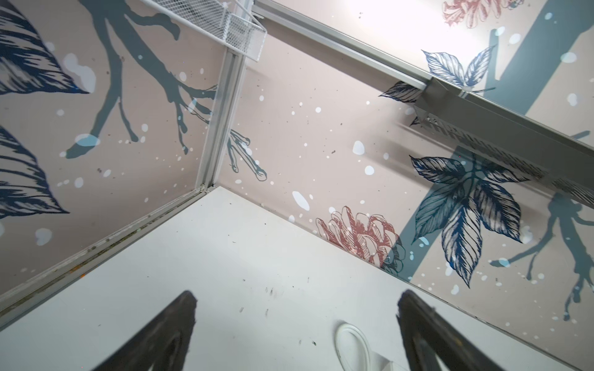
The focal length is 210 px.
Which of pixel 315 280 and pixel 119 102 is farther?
pixel 315 280

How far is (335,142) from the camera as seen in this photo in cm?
53.2

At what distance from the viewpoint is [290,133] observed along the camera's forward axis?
54.6cm

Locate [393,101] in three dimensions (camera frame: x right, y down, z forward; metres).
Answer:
(0.225, -0.171, 0.482)

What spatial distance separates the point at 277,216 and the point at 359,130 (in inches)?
11.69

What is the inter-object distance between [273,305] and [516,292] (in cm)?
65.0

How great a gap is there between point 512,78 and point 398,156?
25.5 centimetres

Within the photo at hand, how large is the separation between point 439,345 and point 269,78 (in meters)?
0.543

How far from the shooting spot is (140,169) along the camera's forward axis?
391 millimetres

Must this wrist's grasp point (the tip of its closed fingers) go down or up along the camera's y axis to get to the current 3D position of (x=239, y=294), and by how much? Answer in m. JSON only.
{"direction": "down", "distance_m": 0.121}

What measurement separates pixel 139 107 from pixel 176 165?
0.168m

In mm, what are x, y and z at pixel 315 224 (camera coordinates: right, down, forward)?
(57, 118, 603)

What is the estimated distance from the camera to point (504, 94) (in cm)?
43.7

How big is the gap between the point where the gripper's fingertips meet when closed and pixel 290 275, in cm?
34.3

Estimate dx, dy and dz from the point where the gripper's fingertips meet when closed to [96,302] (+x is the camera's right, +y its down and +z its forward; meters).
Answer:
(-0.244, 0.089, 0.161)

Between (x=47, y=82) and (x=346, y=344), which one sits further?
(x=346, y=344)

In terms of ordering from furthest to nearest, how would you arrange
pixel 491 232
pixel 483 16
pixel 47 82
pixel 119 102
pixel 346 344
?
pixel 491 232 → pixel 483 16 → pixel 346 344 → pixel 119 102 → pixel 47 82

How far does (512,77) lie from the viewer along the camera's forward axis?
427 mm

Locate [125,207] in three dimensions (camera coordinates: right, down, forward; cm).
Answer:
(-32.1, 4.8, 39.3)

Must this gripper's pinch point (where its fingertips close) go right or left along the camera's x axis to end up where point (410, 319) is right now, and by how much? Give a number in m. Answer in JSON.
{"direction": "right", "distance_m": 0.047}

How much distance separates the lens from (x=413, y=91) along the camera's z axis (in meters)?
0.467

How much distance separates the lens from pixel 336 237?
1.969 feet

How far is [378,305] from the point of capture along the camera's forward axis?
440 millimetres

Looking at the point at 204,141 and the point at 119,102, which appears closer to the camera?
the point at 119,102

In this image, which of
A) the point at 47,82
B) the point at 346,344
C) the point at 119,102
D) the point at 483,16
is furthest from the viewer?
the point at 483,16

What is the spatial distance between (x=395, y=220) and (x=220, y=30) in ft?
1.857

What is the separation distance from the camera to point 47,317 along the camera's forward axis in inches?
8.96
